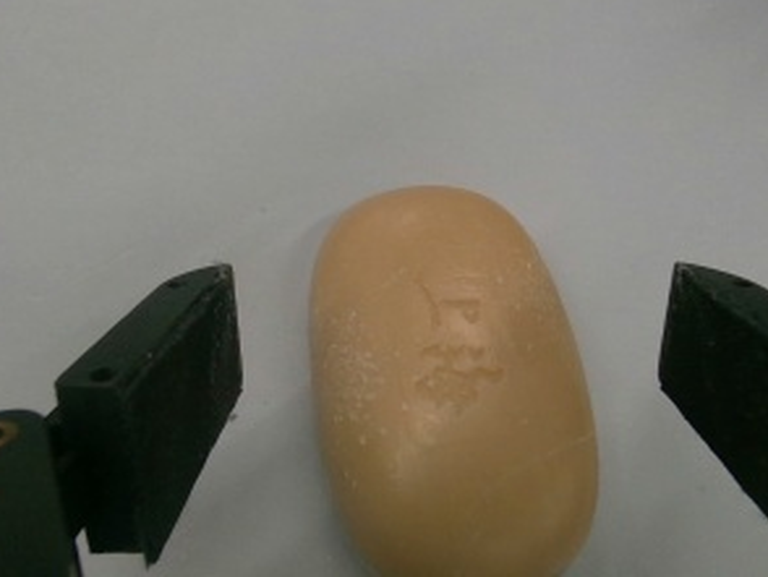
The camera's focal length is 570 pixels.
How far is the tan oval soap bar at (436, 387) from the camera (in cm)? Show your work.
Real span ≈ 5.5 cm
Edges: (316, 404), (580, 367)
Apparent span = √((580 − 316)² + (404 − 367)²) = 267 px
Distance = focal length × real span ÷ apparent span = 570 × 5.5 ÷ 267 = 11.7 cm
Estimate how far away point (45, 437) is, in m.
0.062
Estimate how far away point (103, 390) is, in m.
0.063
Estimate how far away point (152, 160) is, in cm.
16.7
